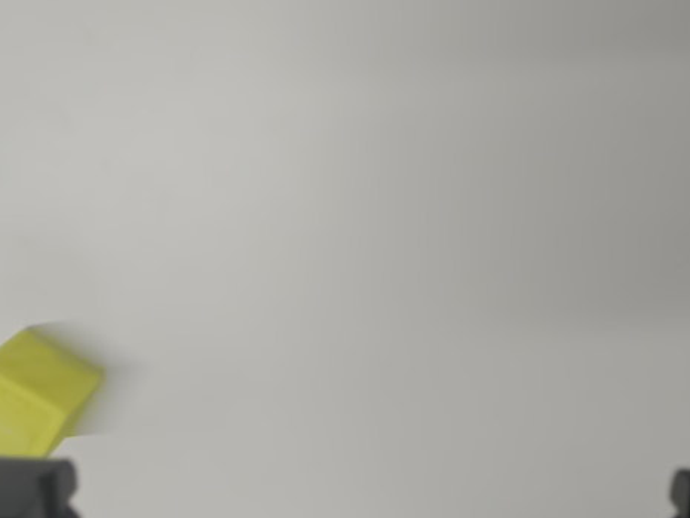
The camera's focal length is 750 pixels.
the spot at pixel (229, 346) range from camera	0.461 metres
the spot at pixel (451, 11) or the spot at pixel (552, 450) in front	The spot at pixel (451, 11)
distance from camera to the yellow cube at (23, 394)	0.424 metres
the spot at pixel (405, 178) depth estimate	0.425 metres
the spot at pixel (361, 232) range from camera	0.436 metres
the spot at pixel (647, 373) distance from viewpoint	0.444 metres
dist the spot at pixel (451, 11) to the yellow cube at (23, 394)	0.312 metres
